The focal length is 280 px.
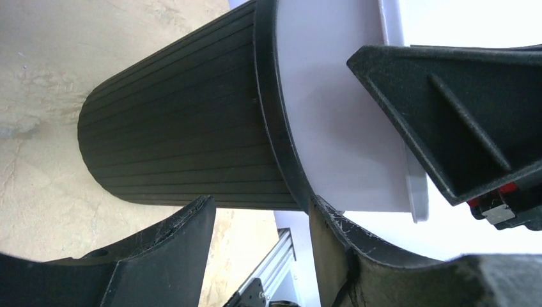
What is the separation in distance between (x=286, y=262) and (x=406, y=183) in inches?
24.97

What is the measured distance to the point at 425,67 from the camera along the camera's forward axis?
121 millimetres

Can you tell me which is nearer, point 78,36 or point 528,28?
point 78,36

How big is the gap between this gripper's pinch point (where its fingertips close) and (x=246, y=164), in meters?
0.064

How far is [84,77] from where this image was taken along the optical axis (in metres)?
0.333

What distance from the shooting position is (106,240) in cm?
33.2

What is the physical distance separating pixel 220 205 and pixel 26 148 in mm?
206

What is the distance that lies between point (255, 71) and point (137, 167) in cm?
16.8

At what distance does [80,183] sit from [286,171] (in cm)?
26.1

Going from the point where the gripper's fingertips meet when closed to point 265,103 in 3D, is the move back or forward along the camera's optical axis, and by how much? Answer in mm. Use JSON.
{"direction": "forward", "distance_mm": 30}

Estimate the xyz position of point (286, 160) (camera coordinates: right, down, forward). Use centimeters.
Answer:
(0.8, 0.3, 19.0)

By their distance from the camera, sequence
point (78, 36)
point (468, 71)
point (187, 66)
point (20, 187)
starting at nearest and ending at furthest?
1. point (468, 71)
2. point (187, 66)
3. point (20, 187)
4. point (78, 36)

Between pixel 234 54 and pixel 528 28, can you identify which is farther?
pixel 528 28

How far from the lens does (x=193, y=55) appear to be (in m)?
0.218

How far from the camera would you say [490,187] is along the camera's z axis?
114mm

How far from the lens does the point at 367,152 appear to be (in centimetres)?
17.0

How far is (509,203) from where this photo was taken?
0.121 meters

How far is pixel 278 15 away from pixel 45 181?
0.290 m

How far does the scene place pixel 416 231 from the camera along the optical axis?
0.624 metres

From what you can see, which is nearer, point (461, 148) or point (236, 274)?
point (461, 148)

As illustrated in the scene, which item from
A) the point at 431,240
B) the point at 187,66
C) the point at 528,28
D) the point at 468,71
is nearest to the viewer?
the point at 468,71

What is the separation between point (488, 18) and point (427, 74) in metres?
0.557

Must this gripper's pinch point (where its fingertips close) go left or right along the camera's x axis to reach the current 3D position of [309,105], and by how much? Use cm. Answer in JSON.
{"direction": "right", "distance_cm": 2.9}

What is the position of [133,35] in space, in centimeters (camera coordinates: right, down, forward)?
(-20.9, -17.9, 40.5)

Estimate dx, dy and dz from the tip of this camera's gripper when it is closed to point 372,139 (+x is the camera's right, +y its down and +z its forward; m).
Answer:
(0.066, -0.034, 0.017)

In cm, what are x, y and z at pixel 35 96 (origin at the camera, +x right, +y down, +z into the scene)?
(-25.1, -6.3, 28.6)

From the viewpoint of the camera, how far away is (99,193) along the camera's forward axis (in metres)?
0.332
